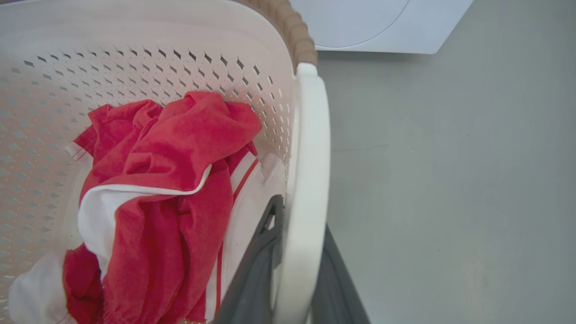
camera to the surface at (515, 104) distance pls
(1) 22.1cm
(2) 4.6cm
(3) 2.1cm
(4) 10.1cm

1

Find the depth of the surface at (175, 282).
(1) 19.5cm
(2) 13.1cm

2

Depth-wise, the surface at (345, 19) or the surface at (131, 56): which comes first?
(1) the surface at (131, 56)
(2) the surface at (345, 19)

1

